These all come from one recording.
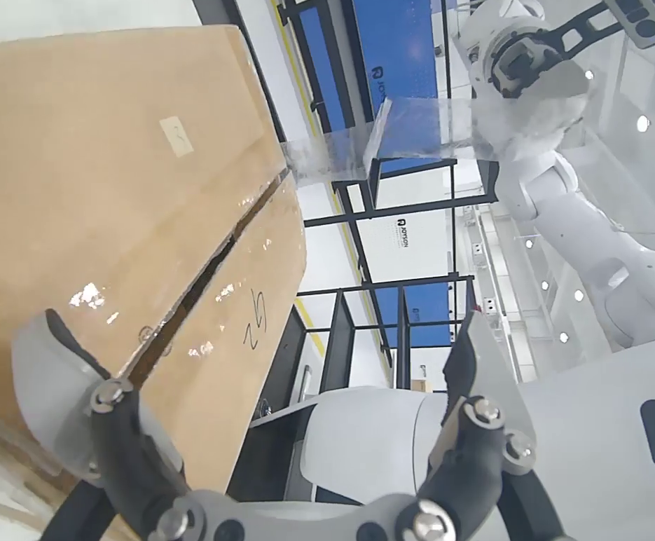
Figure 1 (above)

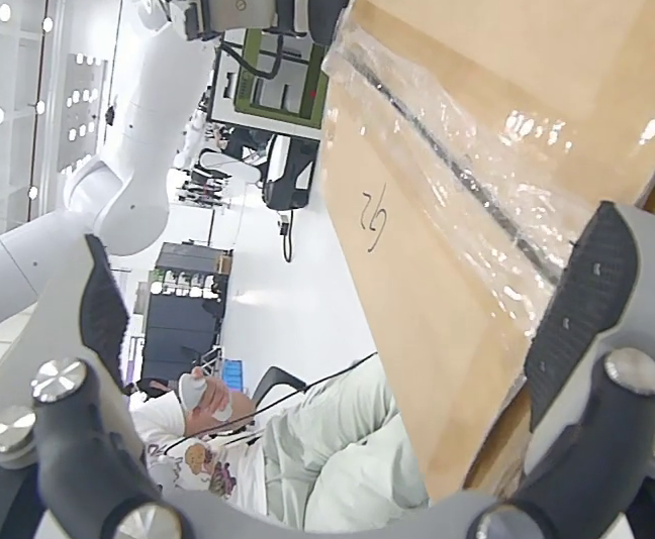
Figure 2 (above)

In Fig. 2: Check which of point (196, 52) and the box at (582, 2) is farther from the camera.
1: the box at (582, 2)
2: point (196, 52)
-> 2
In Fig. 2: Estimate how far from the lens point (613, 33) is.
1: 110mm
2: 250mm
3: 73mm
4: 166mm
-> 1
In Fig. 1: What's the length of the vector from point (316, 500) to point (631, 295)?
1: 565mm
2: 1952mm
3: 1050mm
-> 1
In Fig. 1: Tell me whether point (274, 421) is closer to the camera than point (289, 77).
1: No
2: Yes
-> 2
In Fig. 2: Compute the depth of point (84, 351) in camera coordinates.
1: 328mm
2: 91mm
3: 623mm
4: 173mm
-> 2
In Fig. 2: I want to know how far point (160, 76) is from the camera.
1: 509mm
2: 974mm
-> 1
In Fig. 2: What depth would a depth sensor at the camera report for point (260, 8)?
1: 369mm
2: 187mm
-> 1
